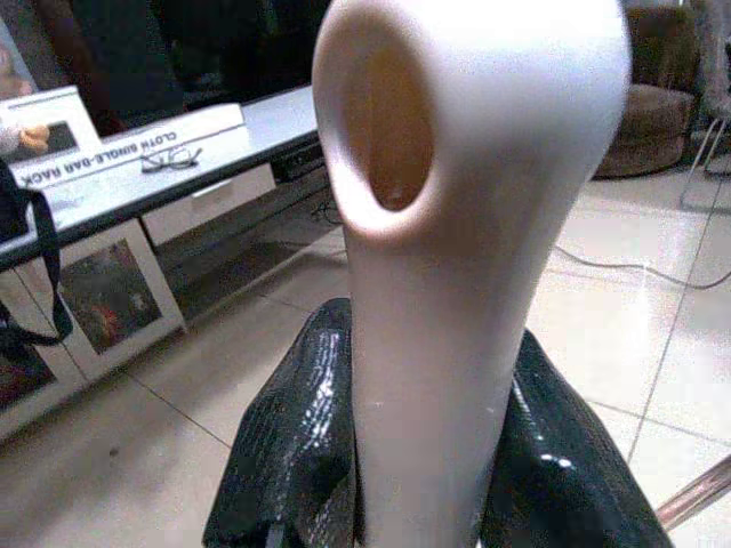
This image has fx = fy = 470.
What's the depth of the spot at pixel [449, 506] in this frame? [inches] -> 2.5 inches or so.
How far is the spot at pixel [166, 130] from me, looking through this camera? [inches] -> It's roughly 40.6 inches from the lens.
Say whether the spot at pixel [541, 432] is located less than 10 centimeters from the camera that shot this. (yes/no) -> yes
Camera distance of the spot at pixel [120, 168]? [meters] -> The depth is 0.949 meters.
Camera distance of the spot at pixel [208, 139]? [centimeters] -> The spot at pixel [208, 139] sits about 102.7 centimeters away.
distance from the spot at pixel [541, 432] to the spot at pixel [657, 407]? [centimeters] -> Best guess: 103.2 centimeters.
